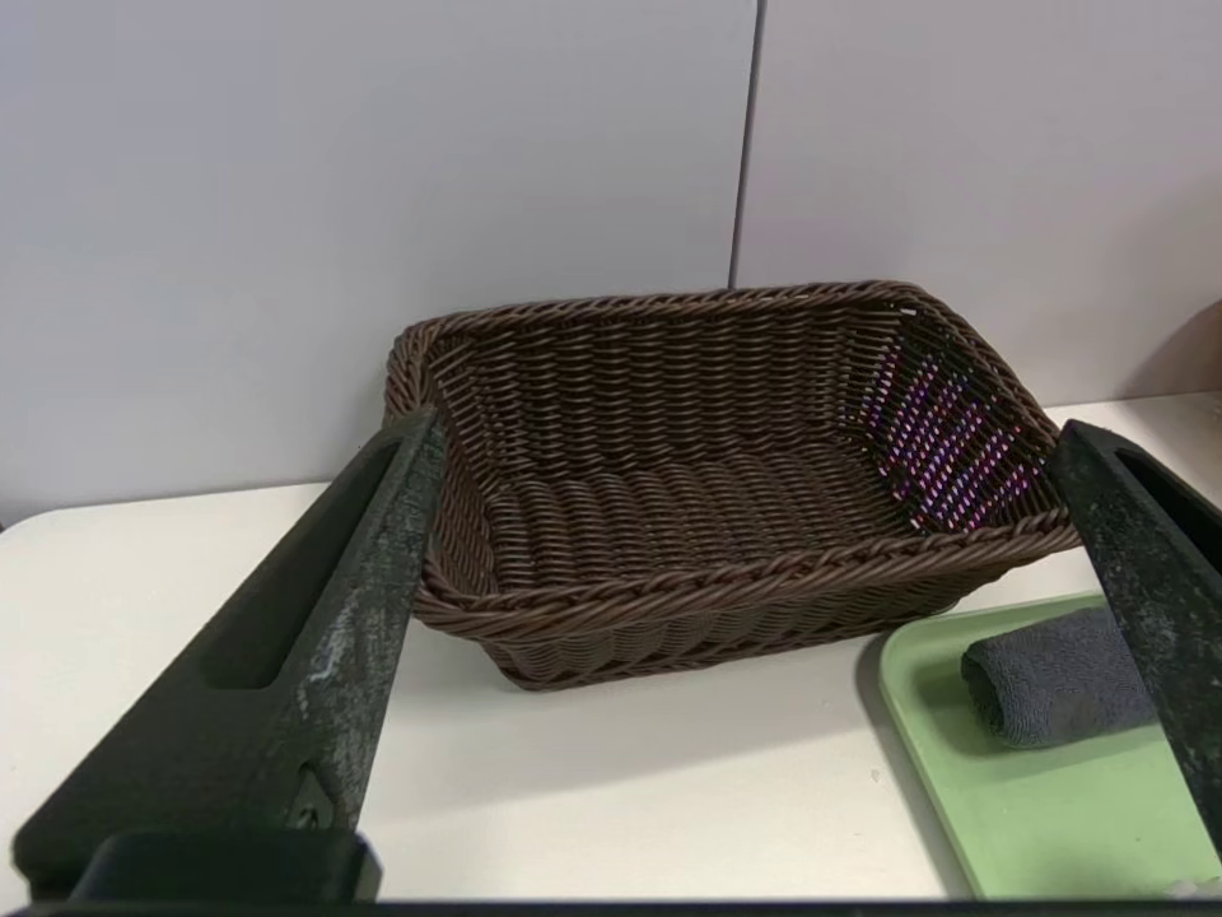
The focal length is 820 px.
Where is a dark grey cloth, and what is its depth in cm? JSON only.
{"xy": [1057, 685], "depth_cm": 33.9}
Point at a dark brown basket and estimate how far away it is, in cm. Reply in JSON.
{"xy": [745, 485], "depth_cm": 47.2}
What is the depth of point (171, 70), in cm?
32.4
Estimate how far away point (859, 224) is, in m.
0.442
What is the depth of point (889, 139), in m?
0.414
